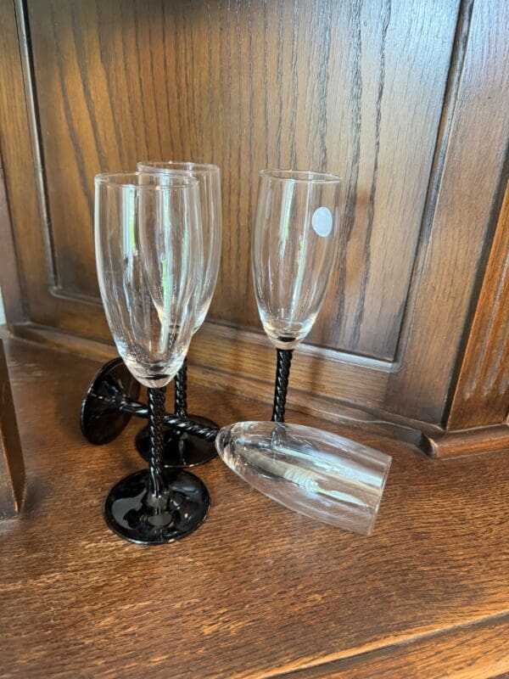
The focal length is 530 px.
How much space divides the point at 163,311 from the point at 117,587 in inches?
8.0

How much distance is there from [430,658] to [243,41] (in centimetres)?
52

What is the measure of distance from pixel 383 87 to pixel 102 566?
457 millimetres

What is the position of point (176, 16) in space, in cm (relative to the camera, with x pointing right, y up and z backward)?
(-7, 31, -51)

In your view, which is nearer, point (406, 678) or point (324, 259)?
point (406, 678)

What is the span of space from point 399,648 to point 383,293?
0.31 meters

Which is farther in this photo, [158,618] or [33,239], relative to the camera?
[33,239]

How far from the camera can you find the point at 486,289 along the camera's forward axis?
481mm

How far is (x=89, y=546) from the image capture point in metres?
0.42

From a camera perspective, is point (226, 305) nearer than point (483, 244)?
No

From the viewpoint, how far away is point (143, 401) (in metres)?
0.61

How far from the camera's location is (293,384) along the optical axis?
1.99 feet

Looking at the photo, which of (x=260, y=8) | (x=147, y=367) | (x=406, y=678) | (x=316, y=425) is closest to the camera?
(x=406, y=678)

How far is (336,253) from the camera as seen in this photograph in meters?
0.50

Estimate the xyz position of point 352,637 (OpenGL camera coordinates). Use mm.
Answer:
(65, -199, -355)

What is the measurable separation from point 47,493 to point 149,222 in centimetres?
27

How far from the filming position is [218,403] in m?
0.63

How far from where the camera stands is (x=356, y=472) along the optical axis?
42 cm

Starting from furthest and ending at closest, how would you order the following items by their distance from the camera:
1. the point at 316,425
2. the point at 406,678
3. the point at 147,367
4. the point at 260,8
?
the point at 316,425, the point at 260,8, the point at 147,367, the point at 406,678

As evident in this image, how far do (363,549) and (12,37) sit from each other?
64 centimetres

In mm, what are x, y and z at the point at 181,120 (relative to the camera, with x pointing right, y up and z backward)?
(-75, 227, -551)

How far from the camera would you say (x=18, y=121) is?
63 centimetres

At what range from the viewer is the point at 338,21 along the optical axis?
458mm
